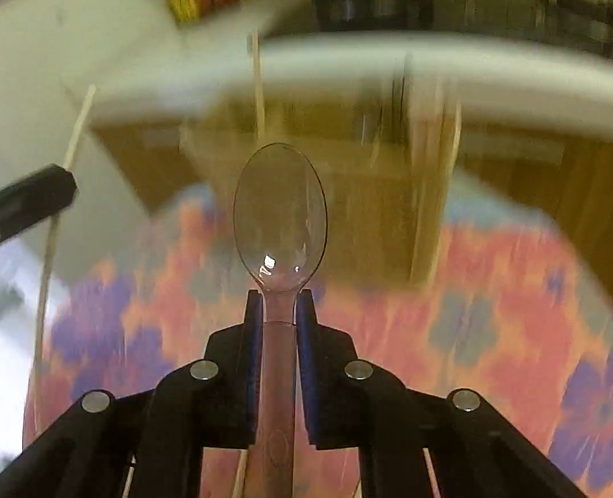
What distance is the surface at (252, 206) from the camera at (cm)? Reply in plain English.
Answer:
The distance from the camera to the surface at (252, 206) is 13.5 cm.
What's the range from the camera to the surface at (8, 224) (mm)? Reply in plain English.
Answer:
The z-distance from the camera to the surface at (8, 224) is 85 mm.
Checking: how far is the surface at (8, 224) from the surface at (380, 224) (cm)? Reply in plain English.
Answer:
In the real scene, the surface at (8, 224) and the surface at (380, 224) are separated by 18.7 cm, point to point.
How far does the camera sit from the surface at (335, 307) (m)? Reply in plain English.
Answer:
In this image, the depth of the surface at (335, 307) is roughly 0.288 m.
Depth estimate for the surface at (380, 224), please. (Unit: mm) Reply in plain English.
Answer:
In this image, the depth of the surface at (380, 224) is roughly 206 mm.
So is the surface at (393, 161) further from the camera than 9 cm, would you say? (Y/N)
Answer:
Y
